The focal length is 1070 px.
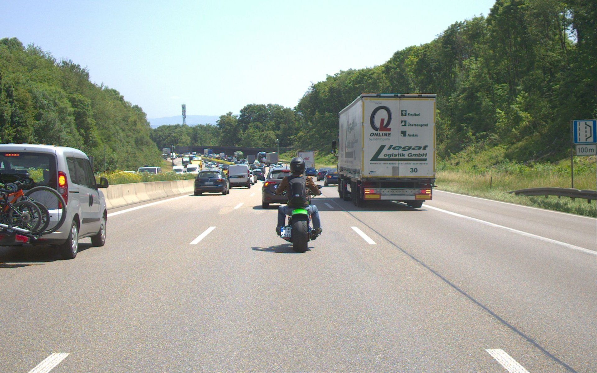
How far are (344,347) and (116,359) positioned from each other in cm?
193

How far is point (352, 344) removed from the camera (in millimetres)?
9068

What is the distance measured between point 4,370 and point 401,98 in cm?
2884

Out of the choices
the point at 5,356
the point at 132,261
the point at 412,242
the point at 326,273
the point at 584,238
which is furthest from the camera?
the point at 584,238

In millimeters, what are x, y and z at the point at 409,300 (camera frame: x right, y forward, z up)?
(1265, 11964, -1314)

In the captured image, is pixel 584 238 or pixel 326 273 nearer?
pixel 326 273

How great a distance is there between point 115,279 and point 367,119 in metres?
25.5

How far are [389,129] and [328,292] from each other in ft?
77.7

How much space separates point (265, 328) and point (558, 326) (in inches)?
110

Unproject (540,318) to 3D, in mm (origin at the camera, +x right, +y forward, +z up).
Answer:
(2432, 10598, -1338)

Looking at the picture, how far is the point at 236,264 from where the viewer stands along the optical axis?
53.0ft

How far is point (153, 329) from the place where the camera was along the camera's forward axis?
31.8 ft

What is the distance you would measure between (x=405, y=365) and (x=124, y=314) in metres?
3.57

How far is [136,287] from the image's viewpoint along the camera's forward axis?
13.2 m

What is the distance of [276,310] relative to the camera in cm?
1112

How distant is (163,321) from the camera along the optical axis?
10.2 meters

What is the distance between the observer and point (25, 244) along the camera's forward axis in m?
15.2

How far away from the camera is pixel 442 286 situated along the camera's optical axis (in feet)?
44.1

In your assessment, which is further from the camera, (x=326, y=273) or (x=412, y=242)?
(x=412, y=242)

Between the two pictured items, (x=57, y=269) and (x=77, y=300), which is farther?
(x=57, y=269)

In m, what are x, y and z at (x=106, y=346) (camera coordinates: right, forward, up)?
(-1.57, 8.83, -1.35)

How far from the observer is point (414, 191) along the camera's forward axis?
36.3m

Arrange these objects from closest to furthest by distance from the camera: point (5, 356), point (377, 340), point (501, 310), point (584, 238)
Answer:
1. point (5, 356)
2. point (377, 340)
3. point (501, 310)
4. point (584, 238)
